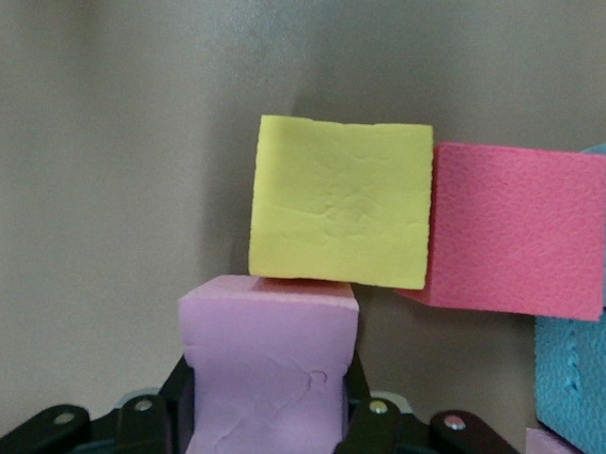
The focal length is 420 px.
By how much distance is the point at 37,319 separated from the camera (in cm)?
20.5

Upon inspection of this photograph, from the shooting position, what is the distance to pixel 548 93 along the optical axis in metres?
0.208

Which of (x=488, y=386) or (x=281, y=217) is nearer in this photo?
(x=281, y=217)

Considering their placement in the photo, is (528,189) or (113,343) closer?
(528,189)

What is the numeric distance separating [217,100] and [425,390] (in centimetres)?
17.7

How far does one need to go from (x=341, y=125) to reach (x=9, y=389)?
206mm

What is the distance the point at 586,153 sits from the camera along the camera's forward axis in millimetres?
148

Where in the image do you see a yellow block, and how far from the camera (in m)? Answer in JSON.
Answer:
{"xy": [342, 202], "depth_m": 0.149}

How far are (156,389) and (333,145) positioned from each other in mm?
100

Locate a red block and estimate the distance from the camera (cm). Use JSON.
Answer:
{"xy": [518, 228], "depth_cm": 14.7}

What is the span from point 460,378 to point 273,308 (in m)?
0.120

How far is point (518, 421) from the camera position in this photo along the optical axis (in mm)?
201

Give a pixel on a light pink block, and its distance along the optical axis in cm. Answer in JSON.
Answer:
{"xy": [269, 372], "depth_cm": 13.4}

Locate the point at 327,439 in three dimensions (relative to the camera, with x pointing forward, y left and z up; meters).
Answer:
(0.134, -0.008, -0.069)

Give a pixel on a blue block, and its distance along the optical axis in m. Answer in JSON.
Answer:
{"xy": [588, 394], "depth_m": 0.165}

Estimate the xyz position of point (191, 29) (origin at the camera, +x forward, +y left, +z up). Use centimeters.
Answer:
(21.1, 5.7, 10.2)

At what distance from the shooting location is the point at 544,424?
0.658 ft

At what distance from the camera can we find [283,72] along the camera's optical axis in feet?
0.688

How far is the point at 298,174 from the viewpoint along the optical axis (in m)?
0.150

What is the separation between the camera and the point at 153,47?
0.692ft

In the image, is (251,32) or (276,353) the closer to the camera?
(276,353)
